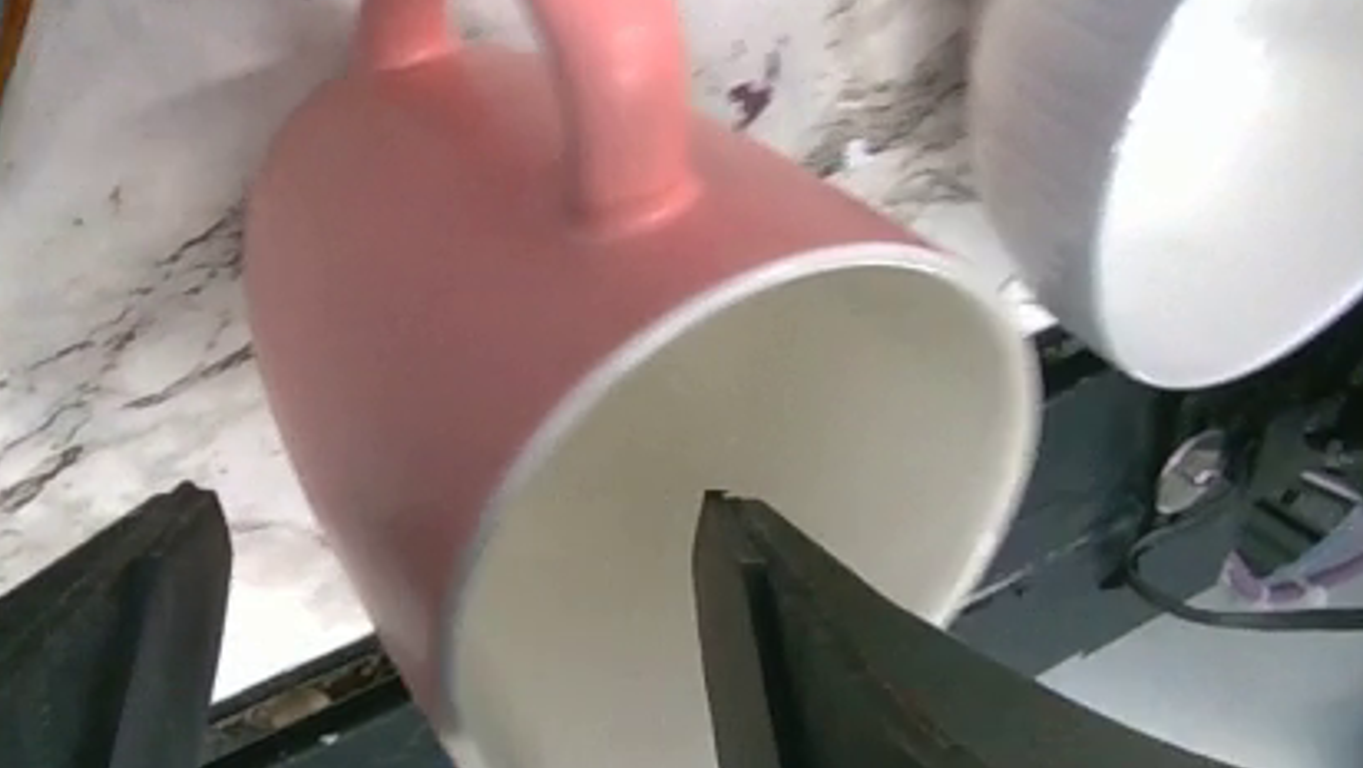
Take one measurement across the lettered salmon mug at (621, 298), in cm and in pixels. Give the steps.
Actual size ≈ 6.8 cm
Edges: (346, 562), (772, 155)
Size in the image = √((772 - 346)² + (562 - 155)²) = 589 px
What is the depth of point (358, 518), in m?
0.148
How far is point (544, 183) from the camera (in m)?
0.142
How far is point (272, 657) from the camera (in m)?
0.264
